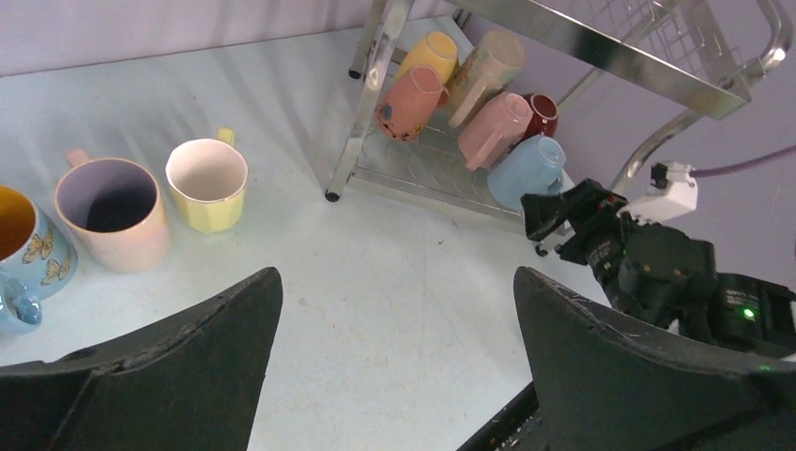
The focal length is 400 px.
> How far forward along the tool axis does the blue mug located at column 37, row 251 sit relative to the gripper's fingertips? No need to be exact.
14 cm
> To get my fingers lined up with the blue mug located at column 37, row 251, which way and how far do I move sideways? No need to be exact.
Left: 33 cm
